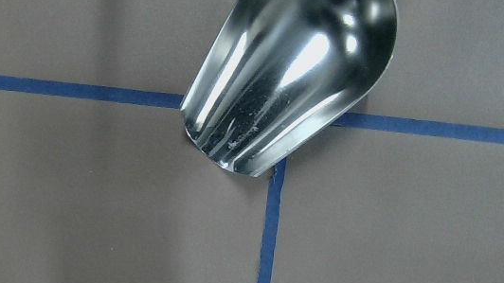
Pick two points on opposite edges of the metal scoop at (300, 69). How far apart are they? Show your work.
Physical span ≈ 9.3 cm
Opposite edges: (226, 20), (352, 104)
Span in pixels = sqrt((352 - 226)^2 + (104 - 20)^2) = 151 px
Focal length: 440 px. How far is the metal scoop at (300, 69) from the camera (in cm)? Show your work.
Depth = focal length * physical span / span in pixels = 440 * 9.3 / 151 = 27.1 cm
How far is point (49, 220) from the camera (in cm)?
32.0
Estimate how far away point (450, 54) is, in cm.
29.3
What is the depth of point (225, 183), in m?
0.31
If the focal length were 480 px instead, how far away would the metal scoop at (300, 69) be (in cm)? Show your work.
Depth = focal length * physical span / span in pixels = 480 * 9.3 / 151 = 29.6 cm
